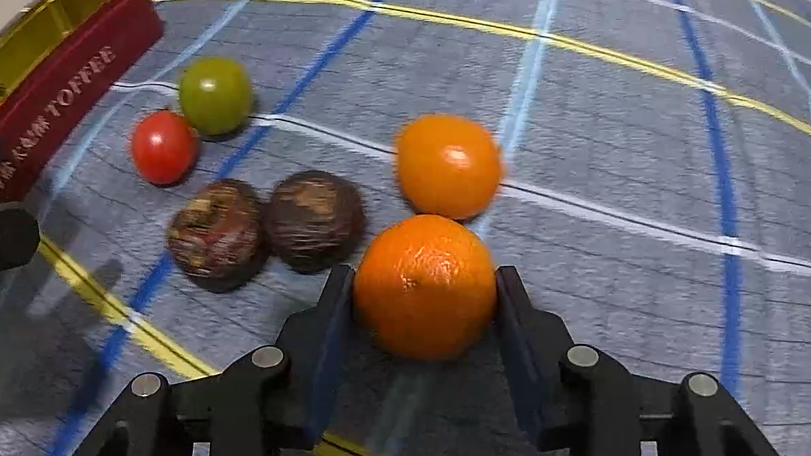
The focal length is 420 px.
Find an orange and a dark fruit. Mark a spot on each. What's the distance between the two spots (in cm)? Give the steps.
Orange: at (423, 283), depth ≈ 9.7 cm
Dark fruit: at (215, 237), depth ≈ 12.1 cm
Difference in the image plane ≈ 6.7 cm
Depth difference = 12.1 - 9.7 = 2.4 cm
Total distance = √(difference in the image plane² + depth difference²) = √(6.7² + 2.4²) = 7.1 cm
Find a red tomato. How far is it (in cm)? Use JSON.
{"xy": [162, 140], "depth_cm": 14.8}
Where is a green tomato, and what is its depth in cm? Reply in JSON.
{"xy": [215, 87], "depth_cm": 16.1}
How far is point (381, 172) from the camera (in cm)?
16.4
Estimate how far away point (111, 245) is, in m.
0.140
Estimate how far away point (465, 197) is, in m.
0.132
